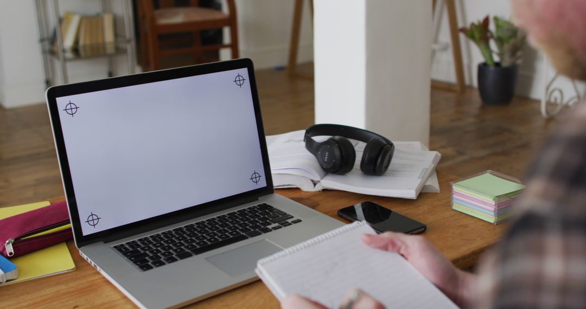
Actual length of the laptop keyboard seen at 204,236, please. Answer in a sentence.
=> I'd guess 27 centimetres.
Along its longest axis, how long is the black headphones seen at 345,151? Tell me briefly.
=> Estimated 16 centimetres.
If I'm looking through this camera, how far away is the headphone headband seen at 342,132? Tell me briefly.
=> Approximately 174 centimetres.
